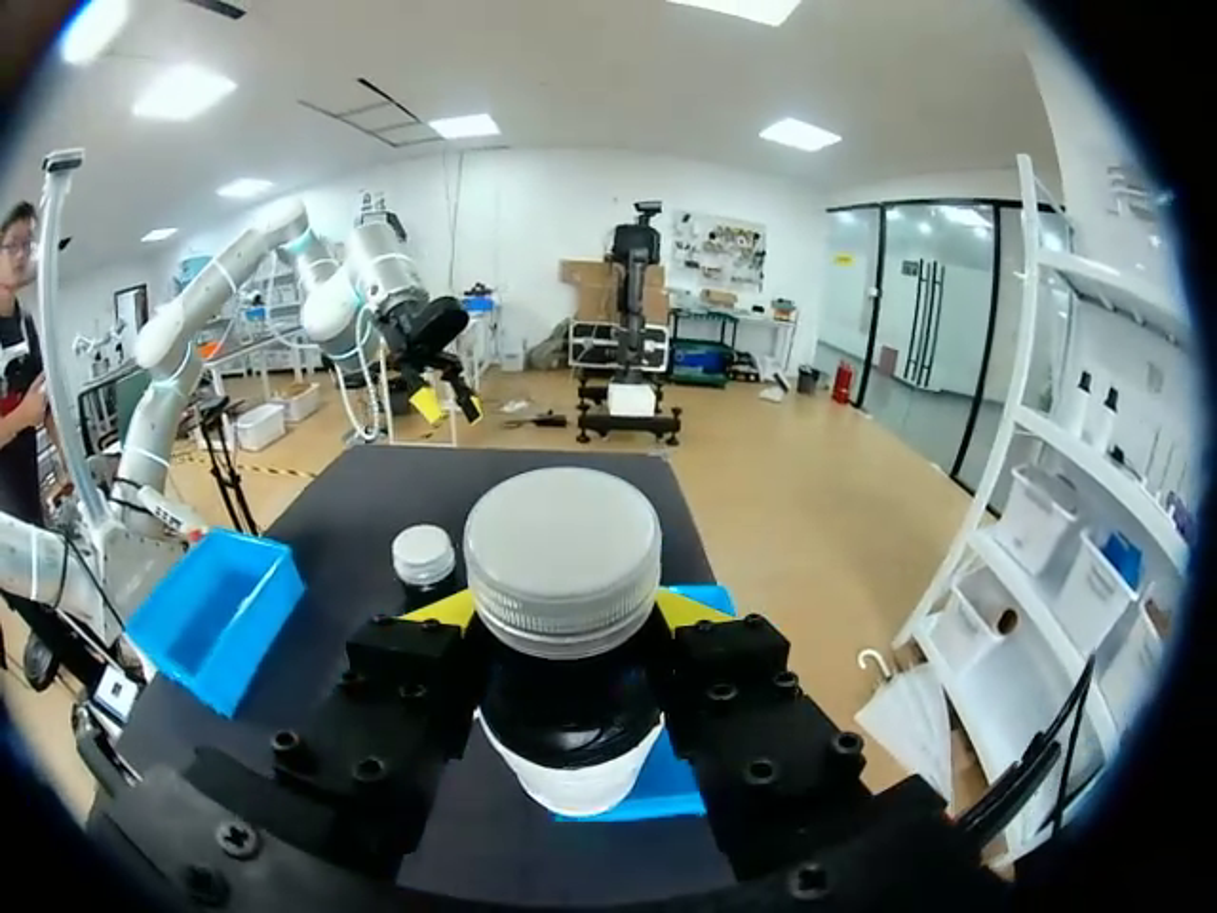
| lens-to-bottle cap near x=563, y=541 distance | 0.08 metres |
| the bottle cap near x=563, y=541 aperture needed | 0.04 metres |
